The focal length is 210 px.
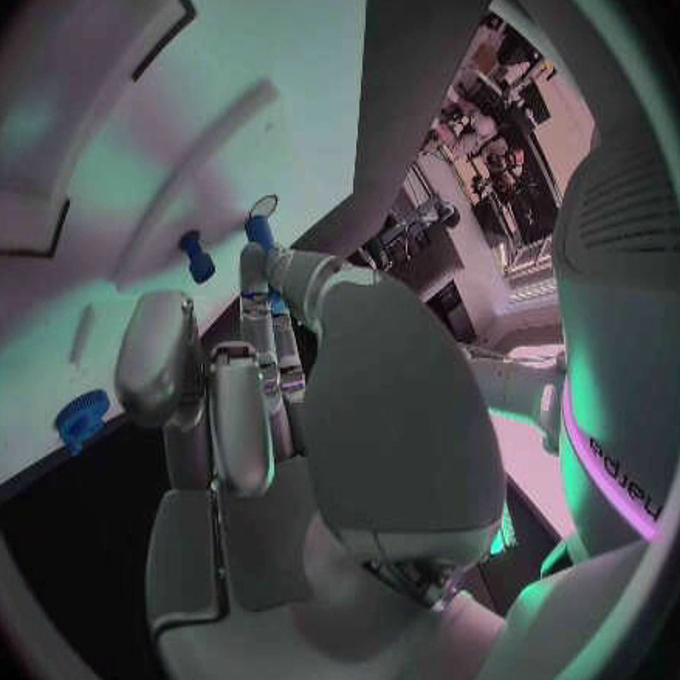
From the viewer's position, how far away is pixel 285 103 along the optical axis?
65mm

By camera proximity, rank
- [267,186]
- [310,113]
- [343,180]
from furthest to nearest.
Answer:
[343,180], [267,186], [310,113]

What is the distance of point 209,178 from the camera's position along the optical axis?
0.07m

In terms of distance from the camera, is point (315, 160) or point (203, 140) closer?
point (203, 140)

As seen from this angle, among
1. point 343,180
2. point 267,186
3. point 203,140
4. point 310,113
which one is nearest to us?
point 203,140

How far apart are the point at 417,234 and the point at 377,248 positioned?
3.060 ft

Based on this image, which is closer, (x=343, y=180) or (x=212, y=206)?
(x=212, y=206)

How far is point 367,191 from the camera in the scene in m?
0.23

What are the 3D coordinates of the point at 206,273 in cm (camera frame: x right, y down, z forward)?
(-6.8, -2.7, 9.1)

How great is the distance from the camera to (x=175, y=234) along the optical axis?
77 millimetres

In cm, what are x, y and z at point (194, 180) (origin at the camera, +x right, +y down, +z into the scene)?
(-6.0, -5.3, 6.3)

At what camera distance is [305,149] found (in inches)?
3.95

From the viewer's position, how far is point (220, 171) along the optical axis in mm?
70

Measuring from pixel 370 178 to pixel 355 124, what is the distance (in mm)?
108

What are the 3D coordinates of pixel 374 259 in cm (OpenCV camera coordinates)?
(11.0, -20.4, 64.1)

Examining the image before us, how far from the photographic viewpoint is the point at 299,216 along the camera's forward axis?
0.17 metres

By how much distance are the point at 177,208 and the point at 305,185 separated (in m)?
0.09

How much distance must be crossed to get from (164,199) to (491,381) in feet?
1.66

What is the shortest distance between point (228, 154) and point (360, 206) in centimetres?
22.9

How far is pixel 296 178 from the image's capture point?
0.12 metres

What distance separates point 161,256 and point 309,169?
0.326 feet

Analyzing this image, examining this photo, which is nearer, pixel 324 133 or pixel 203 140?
pixel 203 140

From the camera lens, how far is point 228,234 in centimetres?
11.2
